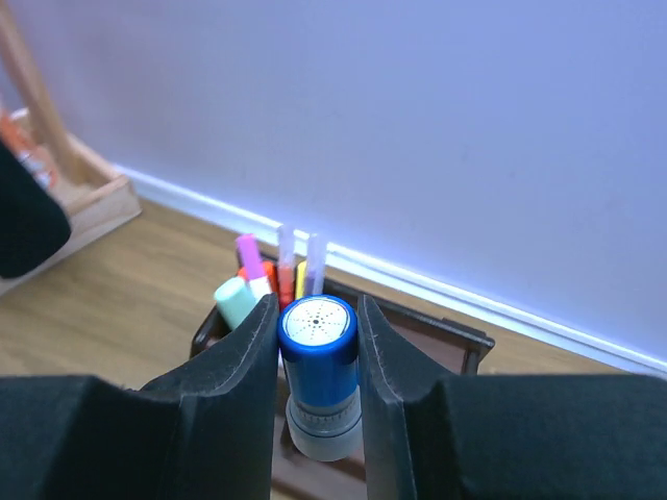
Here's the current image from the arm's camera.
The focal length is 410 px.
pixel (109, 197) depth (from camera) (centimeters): 47
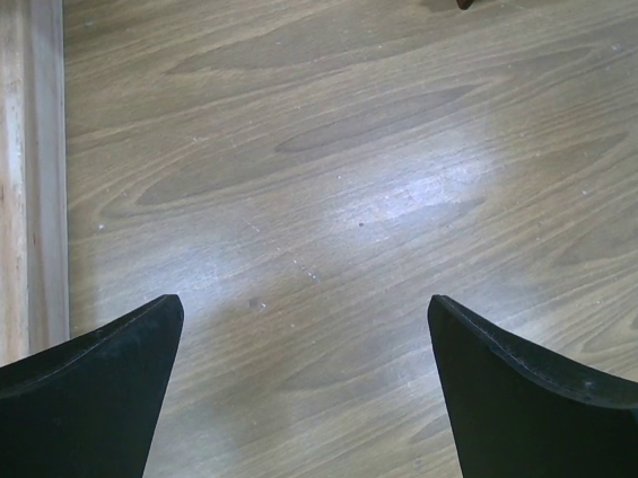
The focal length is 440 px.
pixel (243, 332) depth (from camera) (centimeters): 28
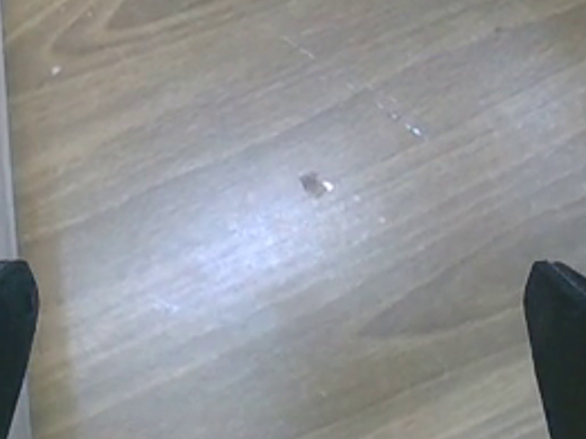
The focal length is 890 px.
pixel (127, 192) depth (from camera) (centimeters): 33
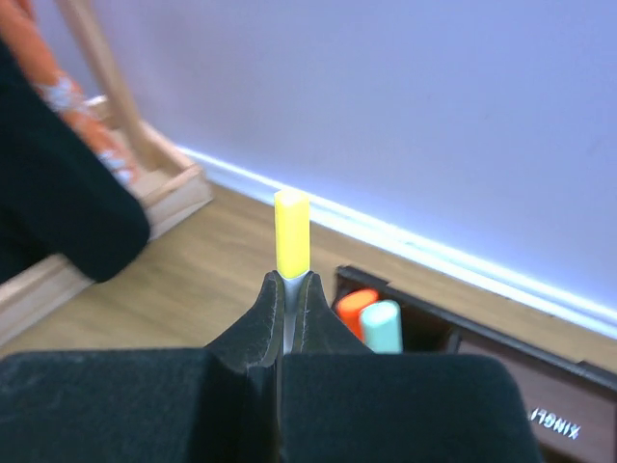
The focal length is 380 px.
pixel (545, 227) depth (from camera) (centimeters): 37
